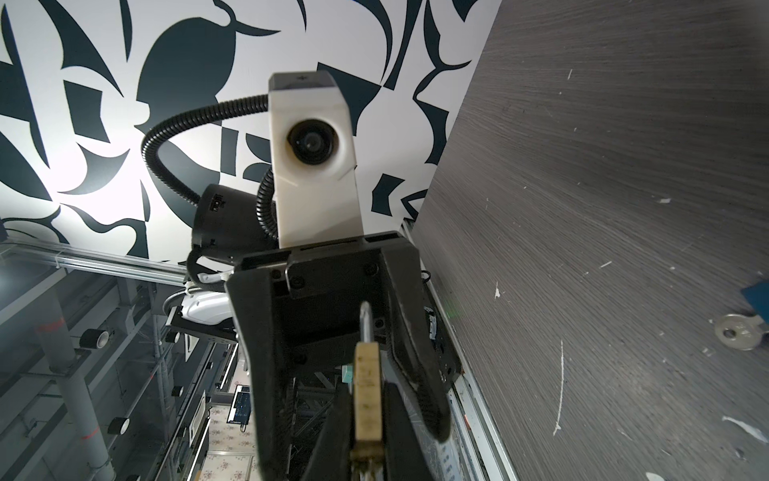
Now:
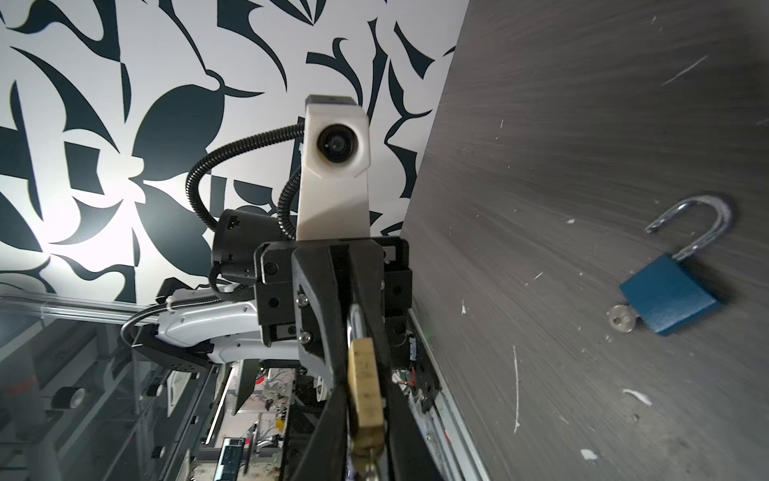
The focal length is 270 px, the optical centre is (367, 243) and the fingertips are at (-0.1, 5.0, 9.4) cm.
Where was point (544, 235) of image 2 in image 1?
[619, 216]
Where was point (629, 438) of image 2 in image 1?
[722, 474]
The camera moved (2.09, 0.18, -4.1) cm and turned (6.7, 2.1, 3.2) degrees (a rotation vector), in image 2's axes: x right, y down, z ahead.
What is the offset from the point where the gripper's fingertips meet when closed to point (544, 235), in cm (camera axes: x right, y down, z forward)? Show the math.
In image 1: (619, 216)
Lens distortion: small
Without the rotation = (619, 216) rotated by (-6.7, -2.1, -3.2) degrees = (598, 235)
Shift in x = 598 - 544 = 54 px
Pixels from centre = 598 - 367 = 231 px
Depth = (focal length * move right - pixels from centre * move ahead) / shift = (270 * 2.09 - 231 * (-4.1)) / 54 = (564.3 - (-947.1)) / 54 = 1511.4 / 54 = 28.0 cm
Right of the camera = (x - centre x) * depth / focal length = (544 - 367) * 28.0 / 270 = 18.4 cm
Down from the camera = (y - centre y) * depth / focal length = (235 - 243) * 28.0 / 270 = -0.8 cm
Offset = (right, down, depth) - fingertips = (18.4, -0.8, 28.0) - (-0.1, 5.0, 9.4) = (18.5, -5.8, 18.6) cm
If I closed now, would that point be between the fingertips? no
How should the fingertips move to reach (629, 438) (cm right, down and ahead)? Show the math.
In image 1: (722, 474)
Lens distortion: small
Without the rotation = (722, 474) rotated by (-6.7, -2.1, -3.2) degrees = (746, 499)
Shift in x = 746 - 629 = 117 px
Pixels from centre = 746 - 367 = 379 px
Depth = (focal length * move right - pixels from centre * move ahead) / shift = (270 * 2.09 - 379 * (-4.1)) / 117 = (564.3 - (-1553.9)) / 117 = 2118.2 / 117 = 18.1 cm
Right of the camera: about 17.7 cm
Down from the camera: about 12.2 cm
Offset = (right, down, depth) - fingertips = (17.7, 12.2, 18.1) - (-0.1, 5.0, 9.4) = (17.8, 7.2, 8.7) cm
If I closed now, would that point be between the fingertips? no
